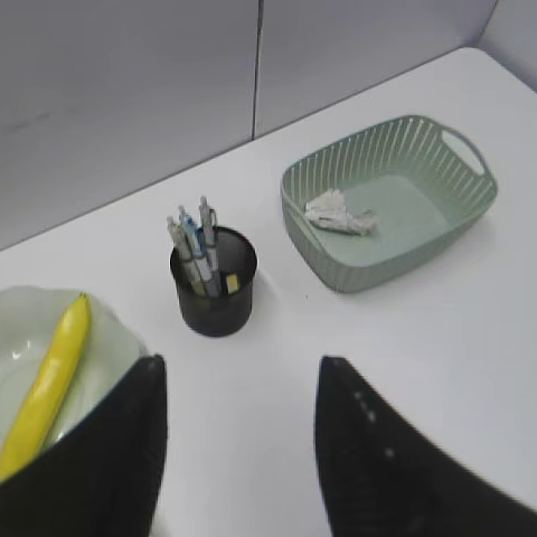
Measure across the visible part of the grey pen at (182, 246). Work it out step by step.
Physical size ~ 8.1 cm
Edge pixels: (171, 217), (200, 294)
Apparent size = sqrt((200 - 171)**2 + (294 - 217)**2) = 82 px
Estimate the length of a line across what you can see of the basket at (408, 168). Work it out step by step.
Physical size ~ 16.6 cm
Edge pixels: (355, 134), (420, 264)
Apparent size = sqrt((420 - 355)**2 + (264 - 134)**2) = 145 px
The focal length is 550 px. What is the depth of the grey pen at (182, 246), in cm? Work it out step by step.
Depth = focal length * physical size / apparent size = 550 * 8.1 / 82 = 54.3 cm
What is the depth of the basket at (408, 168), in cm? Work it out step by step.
Depth = focal length * physical size / apparent size = 550 * 16.6 / 145 = 63.0 cm
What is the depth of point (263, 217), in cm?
65.9
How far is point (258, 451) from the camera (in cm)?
52.3
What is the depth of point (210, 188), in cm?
68.2
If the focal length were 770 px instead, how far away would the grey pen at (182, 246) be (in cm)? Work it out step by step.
Depth = focal length * physical size / apparent size = 770 * 8.1 / 82 = 76.1 cm
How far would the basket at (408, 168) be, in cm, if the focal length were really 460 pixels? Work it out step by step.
Depth = focal length * physical size / apparent size = 460 * 16.6 / 145 = 52.7 cm
